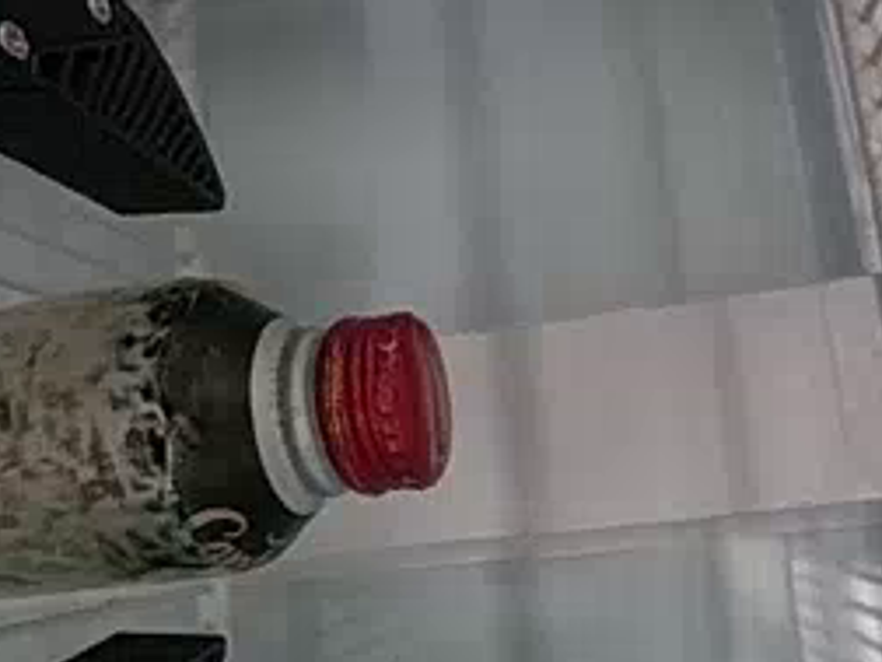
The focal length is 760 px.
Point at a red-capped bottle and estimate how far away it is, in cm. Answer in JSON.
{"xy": [120, 432], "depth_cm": 14.0}
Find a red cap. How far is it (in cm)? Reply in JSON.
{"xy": [379, 376], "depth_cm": 14.8}
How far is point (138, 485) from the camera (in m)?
0.141
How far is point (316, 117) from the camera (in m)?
0.345
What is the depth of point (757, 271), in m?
0.306
